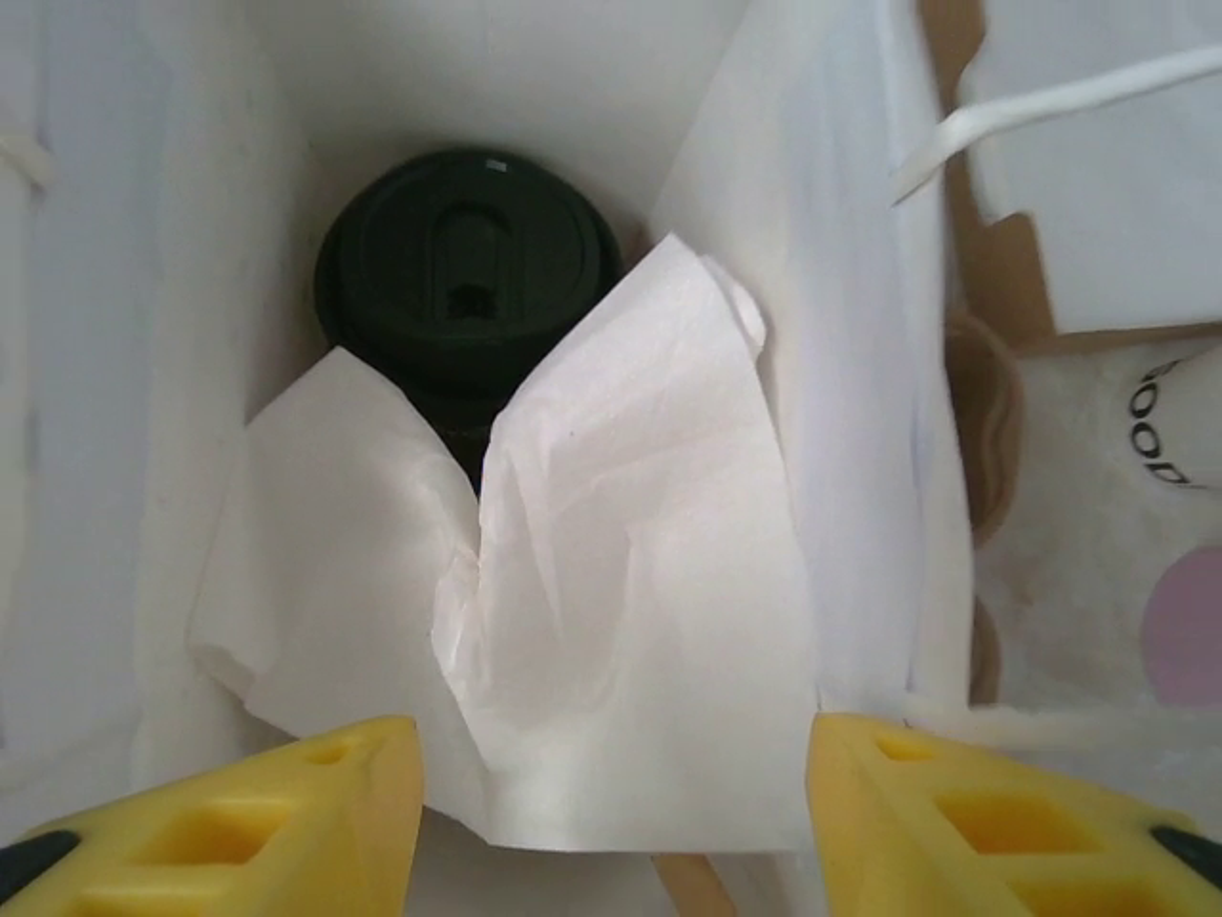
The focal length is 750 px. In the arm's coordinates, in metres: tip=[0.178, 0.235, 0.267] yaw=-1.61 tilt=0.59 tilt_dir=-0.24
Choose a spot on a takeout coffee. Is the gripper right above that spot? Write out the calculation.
Takeout coffee: at (468, 249)
Going straight down, the gripper lands at: (577, 682)
Gap right in the picture ~ -0.025 m
Gap up in the picture ~ 0.108 m
Picture right, in the arm's axes = (cos(yaw), sin(yaw)) = (cos(-1.61), sin(-1.61)) = (-0.039, -0.999)
Picture up, in the arm's axes = (-sin(yaw), cos(yaw)) = (0.999, -0.039)
Move = gap right * picture right + gap up * picture up = -0.025 * (-0.039, -0.999) + 0.108 * (0.999, -0.039) = (0.109, 0.021) m
Target = tip + move = (0.178, 0.235) + (0.109, 0.021) = (0.287, 0.256) m
Distance to move = sqrt(0.109**2 + 0.021**2) = 0.111 m
Lined up (within 0.02 m)? 0.111 >= 0.02, so no
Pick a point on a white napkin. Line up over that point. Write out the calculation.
White napkin: at (611, 612)
Going straight down, the gripper lands at: (577, 682)
Gap right in the picture ~ 0.006 m
Gap up in the picture ~ 0.013 m
Picture right, in the arm's axes = (cos(yaw), sin(yaw)) = (cos(-1.61), sin(-1.61)) = (-0.039, -0.999)
Picture up, in the arm's axes = (-sin(yaw), cos(yaw)) = (0.999, -0.039)
Move = gap right * picture right + gap up * picture up = 0.006 * (-0.039, -0.999) + 0.013 * (0.999, -0.039) = (0.013, -0.007) m
Target = tip + move = (0.178, 0.235) + (0.013, -0.007) = (0.191, 0.228) m
Distance to move = sqrt(0.013**2 + (-0.007)**2) = 0.015 m
Lined up before moving (within 0.02 m)? 0.015 < 0.02, so yes
